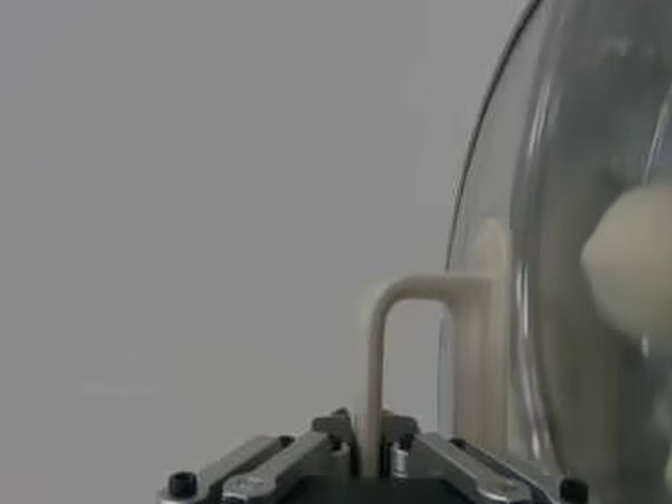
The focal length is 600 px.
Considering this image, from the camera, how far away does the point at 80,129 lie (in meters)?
0.536

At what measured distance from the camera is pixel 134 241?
0.528m

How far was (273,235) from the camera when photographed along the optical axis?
1.735 ft

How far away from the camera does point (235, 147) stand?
0.534 m

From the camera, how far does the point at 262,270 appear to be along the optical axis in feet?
1.727

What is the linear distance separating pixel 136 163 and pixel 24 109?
0.113 meters

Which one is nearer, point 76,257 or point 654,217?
point 654,217

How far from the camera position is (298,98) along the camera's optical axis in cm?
53.7

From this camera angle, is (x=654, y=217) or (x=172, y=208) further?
(x=172, y=208)

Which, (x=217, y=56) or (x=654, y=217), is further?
(x=217, y=56)

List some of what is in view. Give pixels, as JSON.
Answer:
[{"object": "cover handle", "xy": [374, 360]}]

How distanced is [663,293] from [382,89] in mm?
341

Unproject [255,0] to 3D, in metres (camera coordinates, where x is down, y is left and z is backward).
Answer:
(-0.225, 0.072, -0.540)

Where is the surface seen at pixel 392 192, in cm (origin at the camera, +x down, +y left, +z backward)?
(-5.3, -5.1, -53.2)

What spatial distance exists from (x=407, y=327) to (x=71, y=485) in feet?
1.067

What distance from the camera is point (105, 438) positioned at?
0.514 m

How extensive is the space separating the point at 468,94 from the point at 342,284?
8.06 inches

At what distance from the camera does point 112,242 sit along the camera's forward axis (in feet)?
1.734
